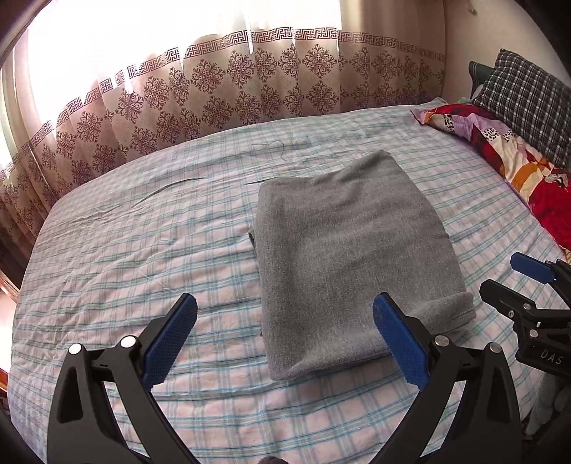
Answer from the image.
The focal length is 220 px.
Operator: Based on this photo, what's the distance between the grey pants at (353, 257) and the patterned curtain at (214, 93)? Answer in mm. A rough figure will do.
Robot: Around 789 mm.
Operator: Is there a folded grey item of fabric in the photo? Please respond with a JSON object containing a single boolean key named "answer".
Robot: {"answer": true}
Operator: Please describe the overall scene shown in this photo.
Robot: A folded grey piece of fabric, apparently a garment, lies on a bed covered with a light sheet bearing thin lines. A patterned curtain hangs behind the bed, while a colourful textile and a dark pillow rest at the upper right. Black gripper fingers extend into view from the lower part of the image and the right side.
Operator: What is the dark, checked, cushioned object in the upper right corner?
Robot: A pillow
